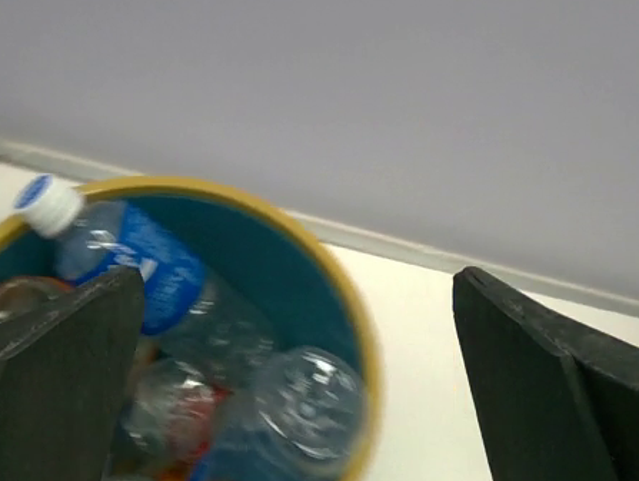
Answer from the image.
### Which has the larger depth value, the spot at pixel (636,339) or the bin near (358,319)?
the spot at pixel (636,339)

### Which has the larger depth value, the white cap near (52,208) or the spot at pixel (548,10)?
the spot at pixel (548,10)

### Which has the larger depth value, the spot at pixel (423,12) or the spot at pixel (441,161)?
the spot at pixel (441,161)

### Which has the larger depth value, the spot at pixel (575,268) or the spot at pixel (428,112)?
the spot at pixel (575,268)

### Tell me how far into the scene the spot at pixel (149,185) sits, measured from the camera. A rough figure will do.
37 cm

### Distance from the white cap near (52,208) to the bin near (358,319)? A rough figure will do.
19 cm

